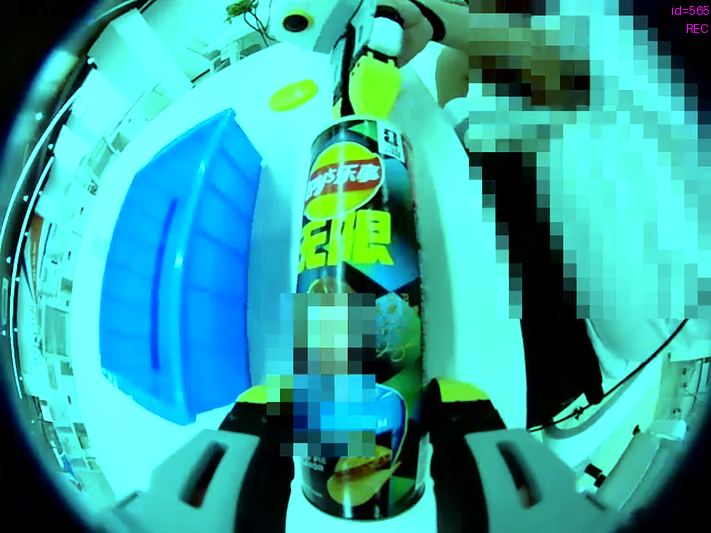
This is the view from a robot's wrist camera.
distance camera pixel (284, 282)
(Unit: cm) 16.7
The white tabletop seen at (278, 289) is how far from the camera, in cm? 16.7
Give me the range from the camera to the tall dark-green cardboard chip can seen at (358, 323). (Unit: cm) 8.2
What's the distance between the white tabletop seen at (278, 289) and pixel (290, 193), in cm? 8.4
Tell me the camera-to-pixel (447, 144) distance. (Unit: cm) 18.0
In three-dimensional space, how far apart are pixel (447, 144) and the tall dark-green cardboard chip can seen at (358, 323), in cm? 18.3
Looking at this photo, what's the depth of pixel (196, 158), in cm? 17.3
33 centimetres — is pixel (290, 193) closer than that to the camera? yes
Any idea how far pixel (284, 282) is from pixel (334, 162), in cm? 9.9
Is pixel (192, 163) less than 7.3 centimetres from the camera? no
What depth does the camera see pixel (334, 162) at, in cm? 10.4
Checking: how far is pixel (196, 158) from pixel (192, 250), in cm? 14.7
